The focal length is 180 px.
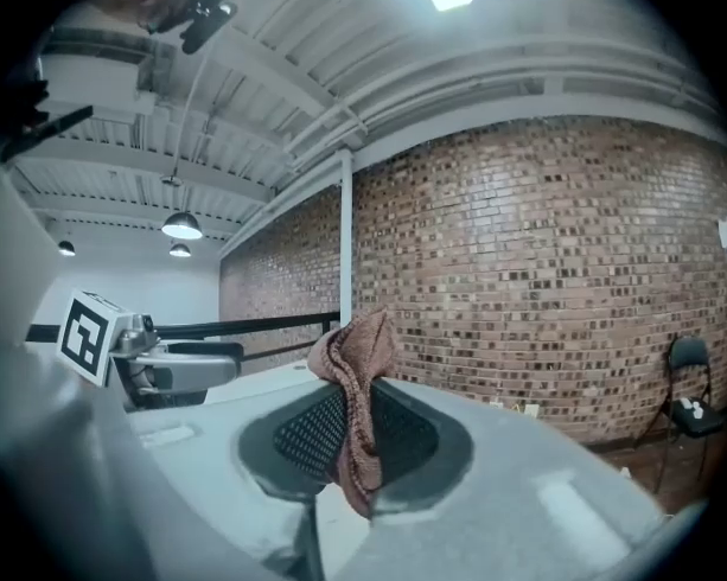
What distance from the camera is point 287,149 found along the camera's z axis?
140.3 cm

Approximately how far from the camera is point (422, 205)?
121.3 cm

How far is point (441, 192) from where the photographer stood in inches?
44.41

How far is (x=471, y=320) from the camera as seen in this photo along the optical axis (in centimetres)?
102.4

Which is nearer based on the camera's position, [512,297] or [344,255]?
[512,297]

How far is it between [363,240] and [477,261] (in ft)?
3.015

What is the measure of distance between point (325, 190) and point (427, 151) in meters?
1.161

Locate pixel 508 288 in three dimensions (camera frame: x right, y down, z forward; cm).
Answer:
(85.8, -0.7, 89.8)

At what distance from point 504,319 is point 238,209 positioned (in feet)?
14.607

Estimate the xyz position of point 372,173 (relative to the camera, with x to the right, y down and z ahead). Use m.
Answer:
(0.090, -1.076, 1.473)

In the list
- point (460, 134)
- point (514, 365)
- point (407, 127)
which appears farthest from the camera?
point (407, 127)

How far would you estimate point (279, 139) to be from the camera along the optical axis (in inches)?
58.92

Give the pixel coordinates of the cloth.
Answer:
[356, 391]

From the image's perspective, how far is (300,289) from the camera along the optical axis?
2.050 m

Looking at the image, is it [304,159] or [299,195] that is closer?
[304,159]

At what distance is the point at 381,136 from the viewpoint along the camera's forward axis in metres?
1.466

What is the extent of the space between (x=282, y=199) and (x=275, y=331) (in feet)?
6.158

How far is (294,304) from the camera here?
6.934ft
